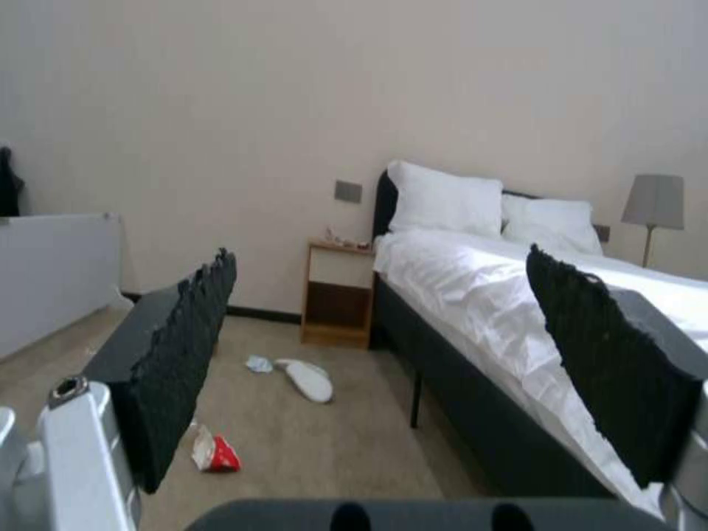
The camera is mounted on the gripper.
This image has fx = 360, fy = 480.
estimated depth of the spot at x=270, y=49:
211 centimeters
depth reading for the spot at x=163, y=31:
201 centimeters
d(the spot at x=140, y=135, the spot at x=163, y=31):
46 centimeters
